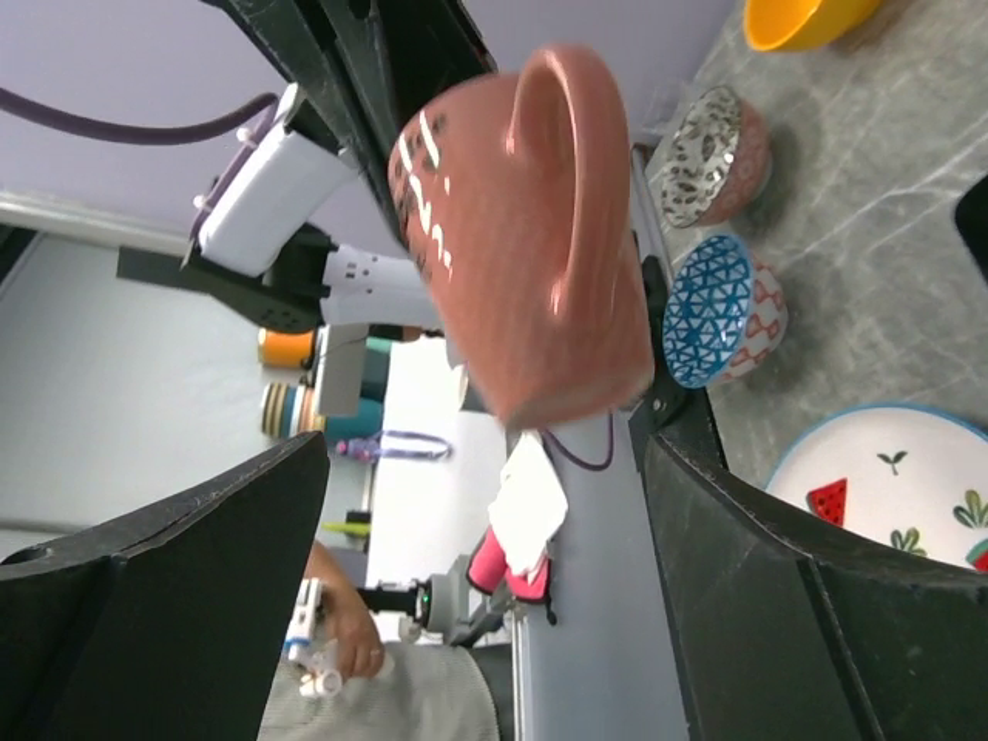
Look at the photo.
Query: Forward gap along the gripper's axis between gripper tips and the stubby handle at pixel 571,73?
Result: 6.0 cm.
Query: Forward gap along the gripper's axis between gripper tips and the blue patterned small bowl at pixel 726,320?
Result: 26.7 cm.
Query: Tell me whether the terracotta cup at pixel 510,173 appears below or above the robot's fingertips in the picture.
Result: Above.
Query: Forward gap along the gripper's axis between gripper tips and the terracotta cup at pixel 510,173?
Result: 5.7 cm.
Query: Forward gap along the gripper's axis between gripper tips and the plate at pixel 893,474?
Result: 8.9 cm.
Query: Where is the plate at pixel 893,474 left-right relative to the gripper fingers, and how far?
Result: 22.0 cm to the right.
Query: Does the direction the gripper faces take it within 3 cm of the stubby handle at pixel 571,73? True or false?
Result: False.
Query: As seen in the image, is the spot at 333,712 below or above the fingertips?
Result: Below.
